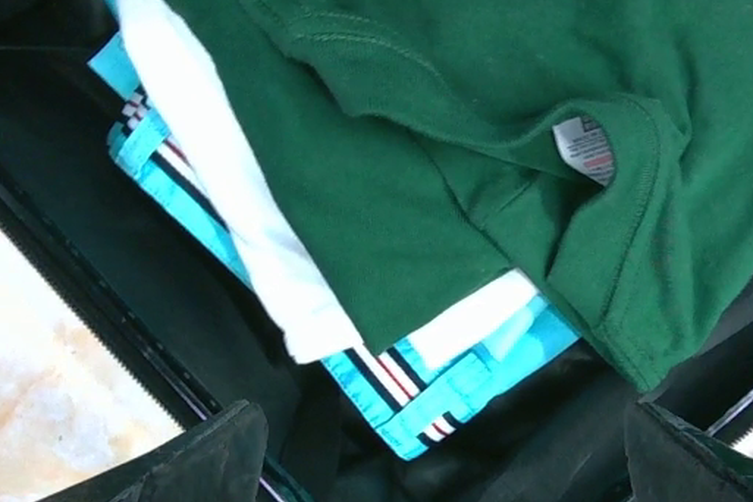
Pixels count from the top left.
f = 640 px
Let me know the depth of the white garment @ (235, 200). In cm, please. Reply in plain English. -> The white garment @ (235, 200) sits about 24.8 centimeters away.
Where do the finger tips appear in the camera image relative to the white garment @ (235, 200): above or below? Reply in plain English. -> In the camera image, the finger tips are below the white garment @ (235, 200).
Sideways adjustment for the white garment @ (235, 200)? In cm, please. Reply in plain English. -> My estimate is 8.1 centimeters to the left.
